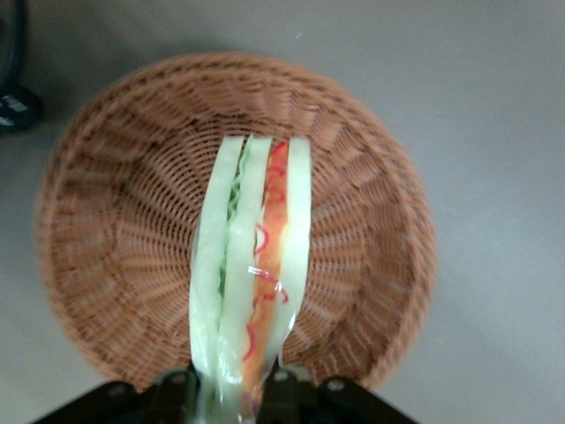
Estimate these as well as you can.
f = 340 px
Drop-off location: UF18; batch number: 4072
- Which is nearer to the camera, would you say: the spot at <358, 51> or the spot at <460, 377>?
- the spot at <358, 51>
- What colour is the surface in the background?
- The surface is grey.
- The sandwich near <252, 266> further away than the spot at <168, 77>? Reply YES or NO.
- NO
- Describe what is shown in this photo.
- A gripper holds a wrapped sandwich with pale bread, a green layer and an orange-red filling over a round woven basket. The basket rests on a plain grey surface. Part of a dark object is visible at the upper left.
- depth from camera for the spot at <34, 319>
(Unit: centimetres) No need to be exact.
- roughly 32 centimetres
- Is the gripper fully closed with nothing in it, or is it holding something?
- Closed around an item
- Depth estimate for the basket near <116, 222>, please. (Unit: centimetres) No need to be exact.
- roughly 27 centimetres
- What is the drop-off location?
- UF18
